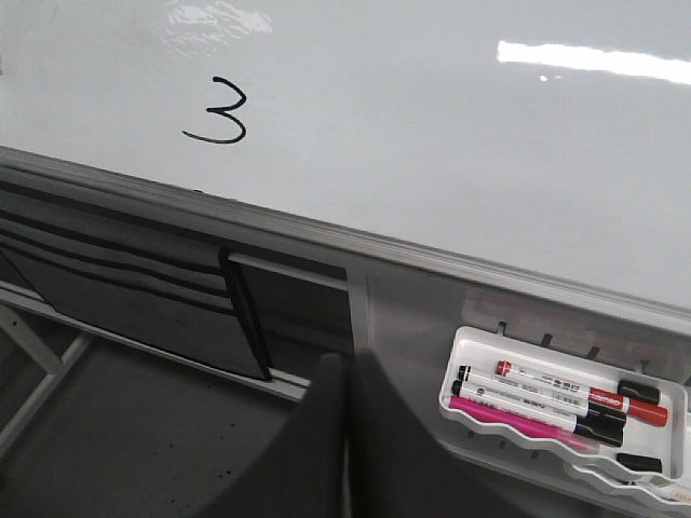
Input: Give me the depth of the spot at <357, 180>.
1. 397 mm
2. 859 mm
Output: 1
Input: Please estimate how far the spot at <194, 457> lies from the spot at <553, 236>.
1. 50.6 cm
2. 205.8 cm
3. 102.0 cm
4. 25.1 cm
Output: 3
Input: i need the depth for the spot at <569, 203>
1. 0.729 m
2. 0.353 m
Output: 2
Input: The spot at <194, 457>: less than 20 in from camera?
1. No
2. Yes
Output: 1
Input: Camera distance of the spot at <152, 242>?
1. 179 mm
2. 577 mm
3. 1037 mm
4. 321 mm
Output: 2
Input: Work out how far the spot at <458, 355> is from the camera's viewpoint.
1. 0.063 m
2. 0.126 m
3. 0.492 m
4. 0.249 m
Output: 3
